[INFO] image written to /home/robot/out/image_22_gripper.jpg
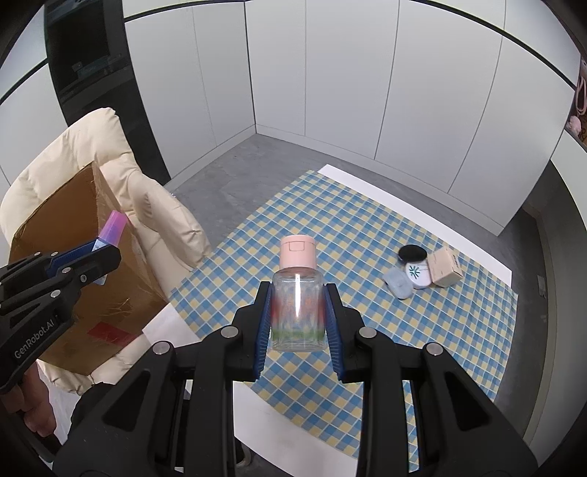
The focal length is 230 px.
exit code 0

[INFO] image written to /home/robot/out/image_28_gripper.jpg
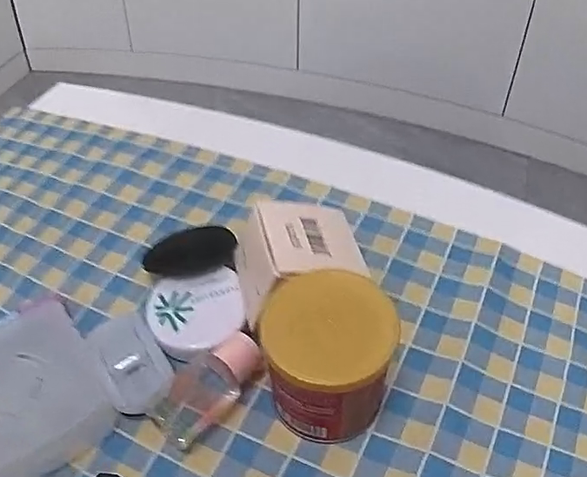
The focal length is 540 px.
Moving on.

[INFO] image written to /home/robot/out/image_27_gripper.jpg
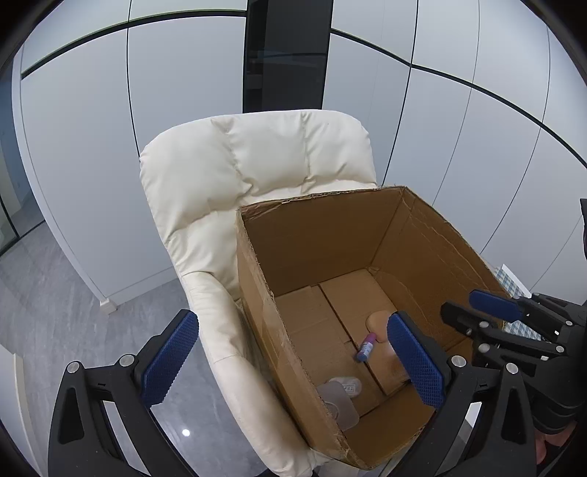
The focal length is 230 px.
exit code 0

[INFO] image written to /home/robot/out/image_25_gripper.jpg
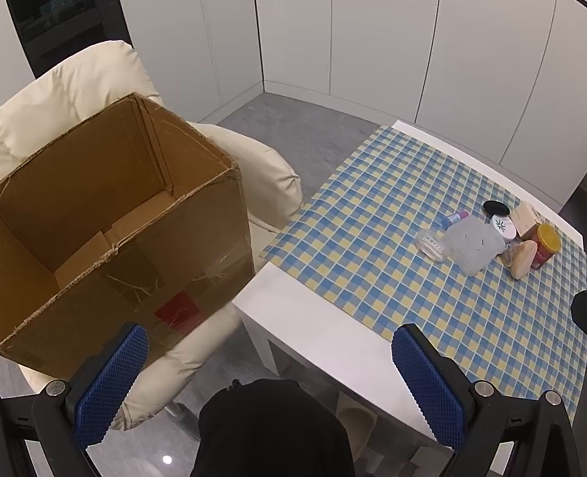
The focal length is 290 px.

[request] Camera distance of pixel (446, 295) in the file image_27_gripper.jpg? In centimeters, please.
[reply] 31.2 cm
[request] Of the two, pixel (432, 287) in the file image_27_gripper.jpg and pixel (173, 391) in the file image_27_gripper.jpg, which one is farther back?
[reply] Pixel (173, 391) in the file image_27_gripper.jpg
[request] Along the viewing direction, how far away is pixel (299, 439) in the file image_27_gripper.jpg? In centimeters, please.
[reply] 19.3 cm
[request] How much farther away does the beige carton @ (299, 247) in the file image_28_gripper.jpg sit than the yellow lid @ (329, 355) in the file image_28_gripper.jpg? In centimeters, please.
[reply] 4.9 cm
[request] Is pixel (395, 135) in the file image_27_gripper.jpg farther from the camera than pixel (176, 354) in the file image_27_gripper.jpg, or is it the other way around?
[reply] Pixel (395, 135) in the file image_27_gripper.jpg
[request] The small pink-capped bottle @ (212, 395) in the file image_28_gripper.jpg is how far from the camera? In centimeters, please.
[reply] 24.5 cm
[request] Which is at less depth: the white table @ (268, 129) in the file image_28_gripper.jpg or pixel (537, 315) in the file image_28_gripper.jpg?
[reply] Pixel (537, 315) in the file image_28_gripper.jpg
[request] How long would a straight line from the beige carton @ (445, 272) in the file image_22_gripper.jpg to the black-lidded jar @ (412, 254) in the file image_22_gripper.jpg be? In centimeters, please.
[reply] 7.4 cm
